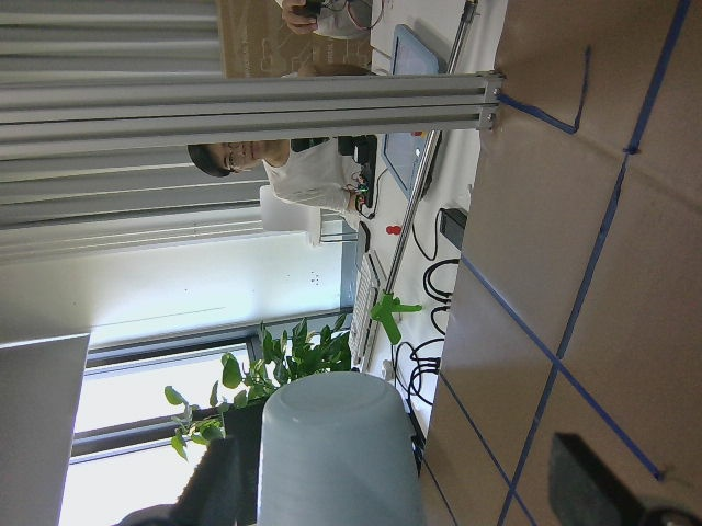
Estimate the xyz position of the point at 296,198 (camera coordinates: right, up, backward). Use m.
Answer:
(-0.189, 0.215, -1.705)

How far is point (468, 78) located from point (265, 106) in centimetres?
23.8

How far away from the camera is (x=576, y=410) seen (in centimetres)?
56.3

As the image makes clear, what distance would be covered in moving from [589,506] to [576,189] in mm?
455

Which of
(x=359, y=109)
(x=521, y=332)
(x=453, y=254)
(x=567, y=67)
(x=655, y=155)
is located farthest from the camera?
(x=453, y=254)

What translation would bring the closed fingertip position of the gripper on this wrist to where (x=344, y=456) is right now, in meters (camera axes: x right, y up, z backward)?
(-0.015, -0.011, -0.019)

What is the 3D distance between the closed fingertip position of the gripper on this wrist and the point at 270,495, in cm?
5.6

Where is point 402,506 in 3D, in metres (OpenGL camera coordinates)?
(0.018, -0.090, -0.188)

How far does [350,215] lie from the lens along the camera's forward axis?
73.28 inches

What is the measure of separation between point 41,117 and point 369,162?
90.5 cm

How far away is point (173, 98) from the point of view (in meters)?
0.508

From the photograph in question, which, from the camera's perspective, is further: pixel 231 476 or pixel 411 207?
pixel 411 207

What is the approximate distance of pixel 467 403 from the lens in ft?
2.668

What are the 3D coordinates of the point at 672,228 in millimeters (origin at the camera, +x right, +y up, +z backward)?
(263, 28, -419)

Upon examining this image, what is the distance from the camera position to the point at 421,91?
583 mm

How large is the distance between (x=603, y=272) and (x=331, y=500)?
1.366ft

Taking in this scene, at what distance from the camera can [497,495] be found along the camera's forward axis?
0.760 metres

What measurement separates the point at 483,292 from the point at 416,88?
0.302 meters

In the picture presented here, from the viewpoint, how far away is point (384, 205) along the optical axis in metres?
1.264

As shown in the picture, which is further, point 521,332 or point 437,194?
point 437,194

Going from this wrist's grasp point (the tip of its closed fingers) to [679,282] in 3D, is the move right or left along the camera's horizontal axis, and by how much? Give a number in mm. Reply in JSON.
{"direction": "right", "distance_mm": 257}

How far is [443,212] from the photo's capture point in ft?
2.985

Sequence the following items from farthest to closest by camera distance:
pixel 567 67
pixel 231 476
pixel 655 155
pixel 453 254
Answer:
1. pixel 453 254
2. pixel 567 67
3. pixel 655 155
4. pixel 231 476

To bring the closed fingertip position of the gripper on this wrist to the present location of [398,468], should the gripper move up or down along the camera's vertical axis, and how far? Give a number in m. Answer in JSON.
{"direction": "down", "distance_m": 0.019}

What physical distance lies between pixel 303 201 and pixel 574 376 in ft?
4.180

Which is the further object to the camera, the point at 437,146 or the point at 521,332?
the point at 437,146

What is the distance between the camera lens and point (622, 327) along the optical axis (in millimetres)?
485
